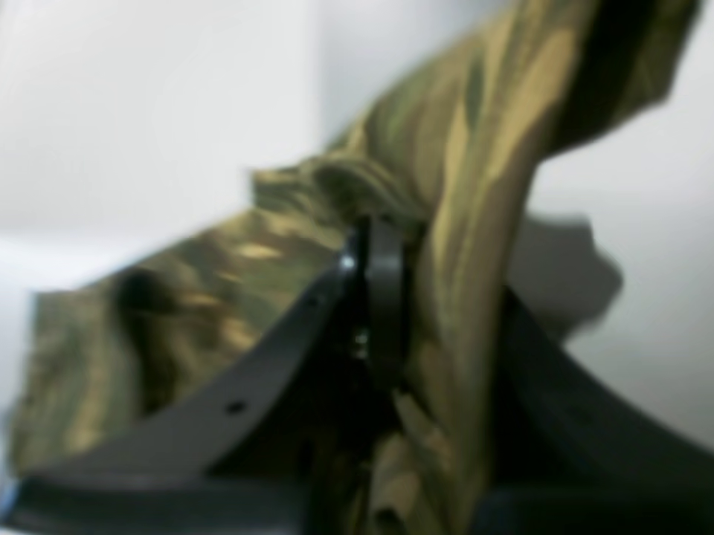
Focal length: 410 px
### Tell me the depth offset from the point at [700, 241] to the point at [88, 181].
25.3 cm.

### From this vantage point, how far off is the point at [632, 114]?
14.8 cm.

### From the camera, how far is the point at [564, 189]?
15.9 cm.

### Is it the point at [667, 88] or the point at [283, 104] that's farther from the camera?
The point at [283, 104].

### Kindly provide the distance between the point at [639, 452] and the point at [700, 241].
12.5 cm.

### i need the depth for the point at [639, 452]
4.7 cm.

